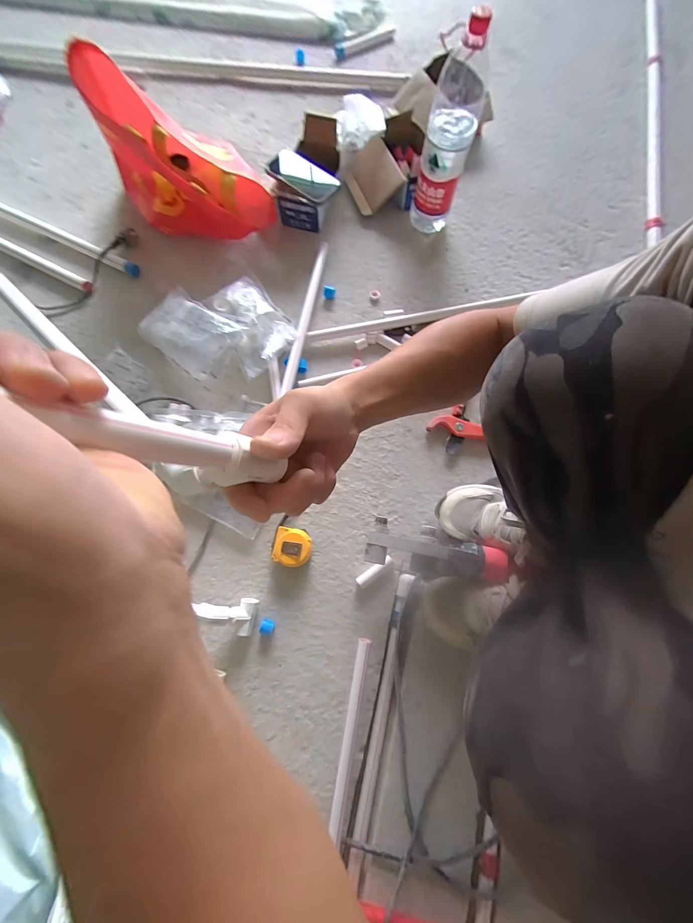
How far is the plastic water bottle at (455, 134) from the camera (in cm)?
64.8
